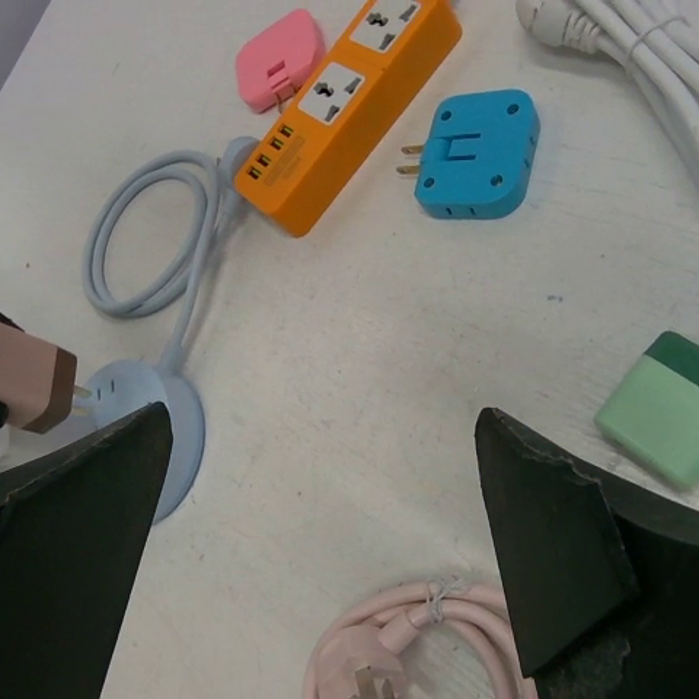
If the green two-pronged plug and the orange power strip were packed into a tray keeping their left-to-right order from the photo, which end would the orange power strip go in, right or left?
left
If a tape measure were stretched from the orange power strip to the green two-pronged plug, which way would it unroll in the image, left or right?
right
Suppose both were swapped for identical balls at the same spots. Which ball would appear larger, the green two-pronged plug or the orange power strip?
the green two-pronged plug
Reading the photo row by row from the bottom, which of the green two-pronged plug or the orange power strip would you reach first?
the green two-pronged plug
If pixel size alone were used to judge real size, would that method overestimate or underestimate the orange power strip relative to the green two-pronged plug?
underestimate
